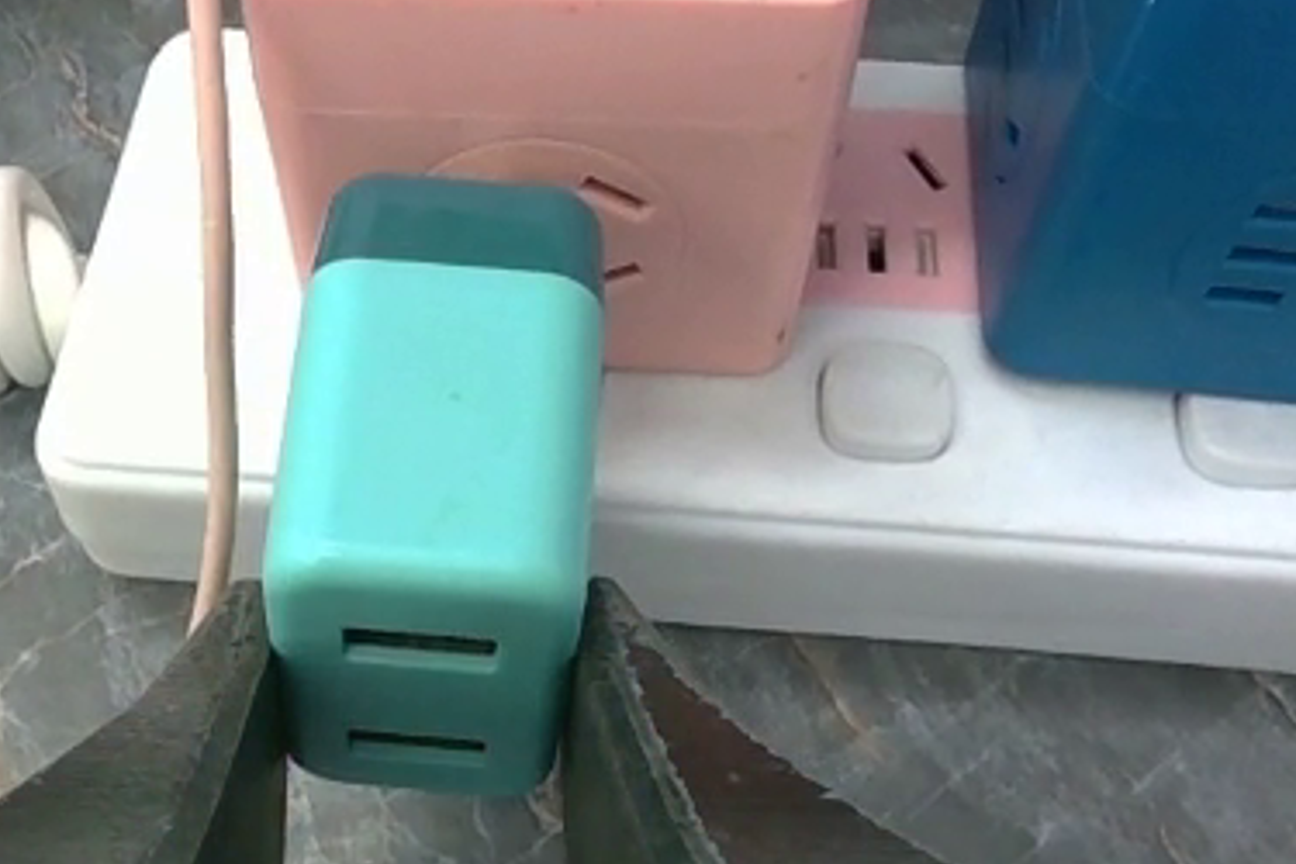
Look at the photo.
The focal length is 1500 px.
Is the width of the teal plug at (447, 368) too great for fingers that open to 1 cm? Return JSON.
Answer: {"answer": true}
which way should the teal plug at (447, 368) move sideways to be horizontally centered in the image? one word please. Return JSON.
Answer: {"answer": "right"}
